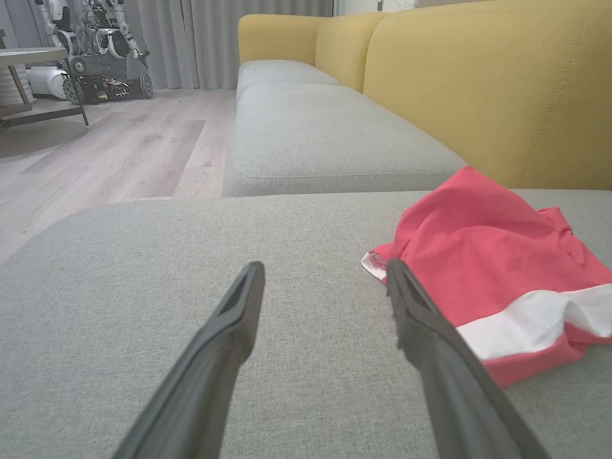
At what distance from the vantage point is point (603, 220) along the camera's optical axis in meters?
0.389

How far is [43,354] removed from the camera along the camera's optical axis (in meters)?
0.228

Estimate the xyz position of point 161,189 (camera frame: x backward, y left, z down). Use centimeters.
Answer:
(-131.2, 59.0, -16.5)

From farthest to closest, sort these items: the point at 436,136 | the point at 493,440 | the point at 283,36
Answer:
the point at 283,36 > the point at 436,136 > the point at 493,440

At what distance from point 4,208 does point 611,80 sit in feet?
5.871

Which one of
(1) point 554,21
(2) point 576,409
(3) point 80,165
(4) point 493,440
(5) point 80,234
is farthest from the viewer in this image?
(3) point 80,165

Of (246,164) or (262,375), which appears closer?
(262,375)

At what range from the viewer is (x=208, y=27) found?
3152mm

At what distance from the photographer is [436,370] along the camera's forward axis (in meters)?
0.067

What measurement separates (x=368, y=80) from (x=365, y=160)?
99.5 centimetres

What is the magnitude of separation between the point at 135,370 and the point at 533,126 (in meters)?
0.754

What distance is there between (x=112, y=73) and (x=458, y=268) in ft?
11.005

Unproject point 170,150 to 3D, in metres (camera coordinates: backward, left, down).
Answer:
(-1.709, 0.718, -0.419)

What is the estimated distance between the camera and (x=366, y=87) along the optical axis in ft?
4.926

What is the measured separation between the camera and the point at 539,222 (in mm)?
243

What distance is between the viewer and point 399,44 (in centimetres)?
113.9

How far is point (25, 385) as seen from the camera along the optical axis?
20.8 centimetres

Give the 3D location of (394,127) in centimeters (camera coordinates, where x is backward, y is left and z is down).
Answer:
(-83.2, -23.8, -27.2)

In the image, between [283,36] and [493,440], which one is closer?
[493,440]

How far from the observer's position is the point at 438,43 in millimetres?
894

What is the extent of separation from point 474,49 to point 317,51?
201.8 cm

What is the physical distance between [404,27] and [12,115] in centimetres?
279.6

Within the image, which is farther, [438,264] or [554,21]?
[554,21]
